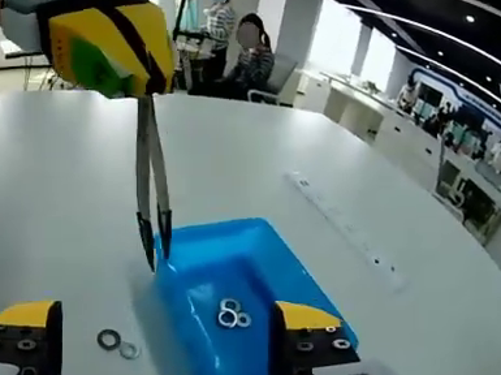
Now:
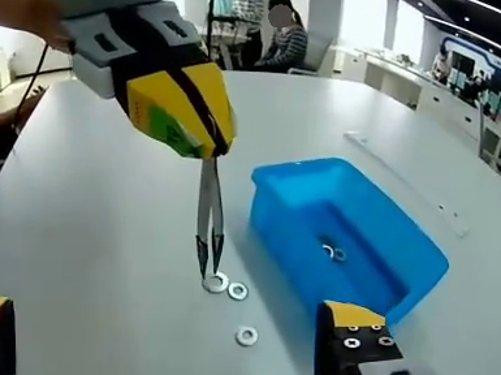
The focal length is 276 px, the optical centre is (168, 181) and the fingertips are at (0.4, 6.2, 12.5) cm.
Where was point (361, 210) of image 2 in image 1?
[273, 272]
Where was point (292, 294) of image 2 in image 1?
[183, 358]
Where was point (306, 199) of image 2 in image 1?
[218, 258]
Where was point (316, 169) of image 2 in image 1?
[229, 232]
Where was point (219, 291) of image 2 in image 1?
[111, 347]
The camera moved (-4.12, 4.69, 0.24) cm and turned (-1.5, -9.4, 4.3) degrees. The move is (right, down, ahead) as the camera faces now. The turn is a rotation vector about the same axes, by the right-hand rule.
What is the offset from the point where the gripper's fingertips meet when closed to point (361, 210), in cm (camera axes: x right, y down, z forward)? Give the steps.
In image 1: (273, 272)
Lens distortion: too large to triangulate
Estimated depth ≈ 22.5 cm
Right of the camera ≈ 19.3 cm
Down from the camera ≈ 2.9 cm
From the fingertips = (right, down, depth) - fingertips = (19.3, 2.9, 22.5) - (0.4, 6.2, 12.5) = (18.9, -3.3, 10.0) cm
Is that point where the fingertips would close? no
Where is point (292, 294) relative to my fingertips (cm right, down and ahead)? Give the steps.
In image 1: (183, 358)
Lens distortion: too large to triangulate
Estimated depth ≈ 18.2 cm
Right of the camera ≈ 9.4 cm
Down from the camera ≈ 8.6 cm
From the fingertips = (right, down, depth) - fingertips = (9.4, 8.6, 18.2) - (0.4, 6.2, 12.5) = (9.0, 2.4, 5.7) cm
Is that point where the fingertips would close? no
